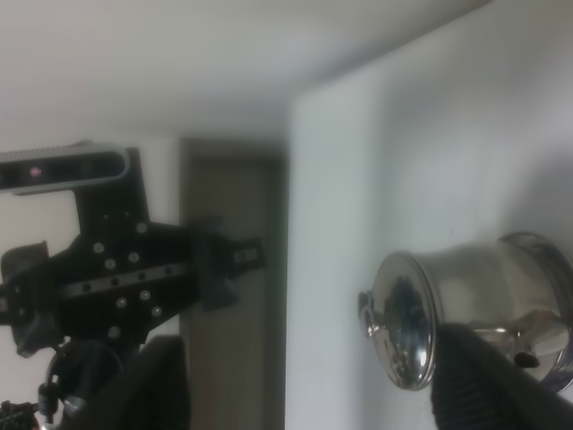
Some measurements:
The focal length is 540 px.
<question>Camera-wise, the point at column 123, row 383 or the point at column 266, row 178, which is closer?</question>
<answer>the point at column 123, row 383</answer>
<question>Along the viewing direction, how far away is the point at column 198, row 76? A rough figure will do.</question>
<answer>64 cm</answer>
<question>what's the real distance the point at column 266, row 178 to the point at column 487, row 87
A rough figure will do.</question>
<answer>72 cm</answer>
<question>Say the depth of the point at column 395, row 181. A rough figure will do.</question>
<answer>54 cm</answer>
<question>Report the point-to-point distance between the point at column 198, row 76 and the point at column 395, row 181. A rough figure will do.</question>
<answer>27 cm</answer>
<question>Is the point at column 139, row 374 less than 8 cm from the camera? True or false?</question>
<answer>false</answer>
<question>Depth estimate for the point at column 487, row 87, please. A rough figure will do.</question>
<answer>42 cm</answer>
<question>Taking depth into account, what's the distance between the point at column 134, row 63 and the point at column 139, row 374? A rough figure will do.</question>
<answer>55 cm</answer>
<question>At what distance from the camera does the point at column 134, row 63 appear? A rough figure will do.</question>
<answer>59 cm</answer>
